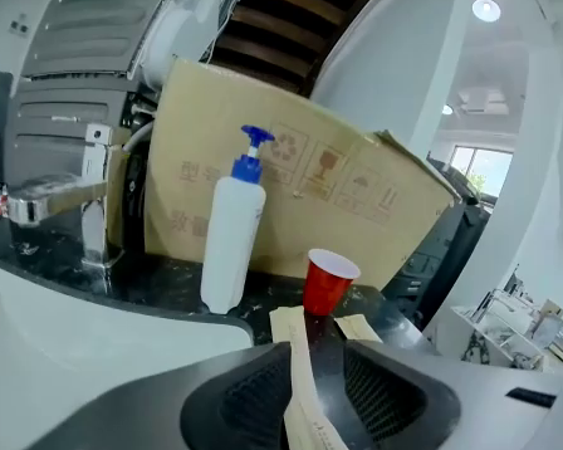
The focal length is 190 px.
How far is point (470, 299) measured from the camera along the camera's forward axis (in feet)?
2.330

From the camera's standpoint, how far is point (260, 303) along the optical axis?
0.888 feet

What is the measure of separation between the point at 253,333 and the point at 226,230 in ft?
0.433

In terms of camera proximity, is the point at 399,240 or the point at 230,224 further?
the point at 399,240

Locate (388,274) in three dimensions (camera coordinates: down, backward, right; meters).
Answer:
(0.109, -0.375, 0.243)

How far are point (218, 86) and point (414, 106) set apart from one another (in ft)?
2.002

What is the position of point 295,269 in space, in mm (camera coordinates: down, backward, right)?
(83, -347, 26)

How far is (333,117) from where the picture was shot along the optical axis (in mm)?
231

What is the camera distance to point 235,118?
232mm

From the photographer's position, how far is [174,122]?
0.754 ft

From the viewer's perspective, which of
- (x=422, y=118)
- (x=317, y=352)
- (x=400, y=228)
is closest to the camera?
(x=317, y=352)

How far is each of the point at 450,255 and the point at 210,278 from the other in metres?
1.374

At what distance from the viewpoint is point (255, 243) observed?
0.316 m

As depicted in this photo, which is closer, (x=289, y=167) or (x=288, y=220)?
(x=289, y=167)

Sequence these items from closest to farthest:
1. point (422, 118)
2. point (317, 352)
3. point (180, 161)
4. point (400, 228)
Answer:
point (317, 352) → point (180, 161) → point (400, 228) → point (422, 118)

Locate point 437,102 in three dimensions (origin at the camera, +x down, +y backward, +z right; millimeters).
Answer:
(-426, -447, 482)

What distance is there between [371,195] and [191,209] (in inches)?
11.09

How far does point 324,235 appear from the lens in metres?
0.317

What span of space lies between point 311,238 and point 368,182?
0.130 meters

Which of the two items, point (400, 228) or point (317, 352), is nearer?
point (317, 352)

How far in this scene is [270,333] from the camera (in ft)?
0.730

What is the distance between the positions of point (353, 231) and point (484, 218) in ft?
4.165

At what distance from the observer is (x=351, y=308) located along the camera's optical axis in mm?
305
